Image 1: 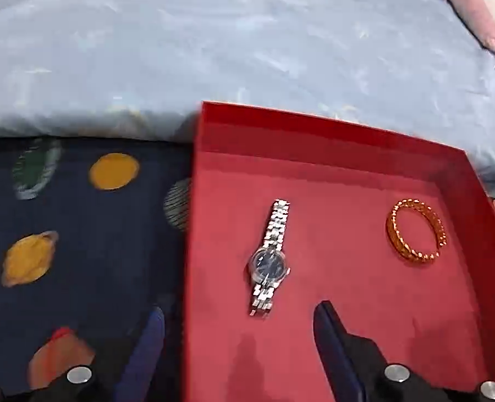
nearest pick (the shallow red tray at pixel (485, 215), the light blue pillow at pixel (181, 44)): shallow red tray
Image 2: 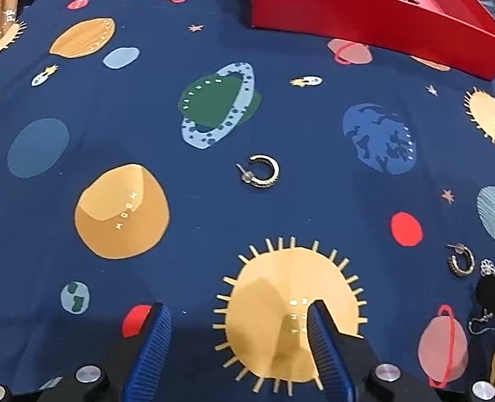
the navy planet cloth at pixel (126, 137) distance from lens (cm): 17.4
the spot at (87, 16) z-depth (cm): 23.1
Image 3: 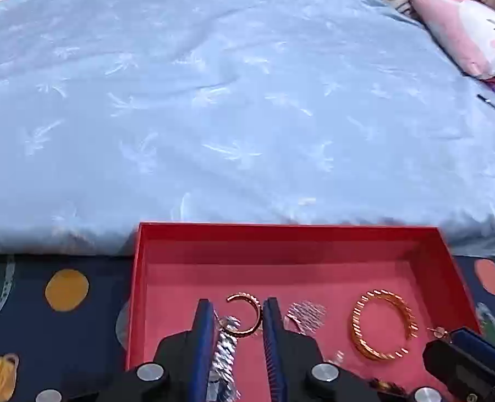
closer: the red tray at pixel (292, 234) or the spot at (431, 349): spot at (431, 349)
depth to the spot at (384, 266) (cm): 27.7
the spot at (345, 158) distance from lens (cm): 31.6
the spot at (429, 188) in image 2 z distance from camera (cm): 18.2
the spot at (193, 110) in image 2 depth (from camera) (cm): 18.7
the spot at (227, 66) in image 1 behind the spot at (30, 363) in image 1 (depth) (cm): 13.0
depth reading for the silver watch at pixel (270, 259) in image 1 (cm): 20.9
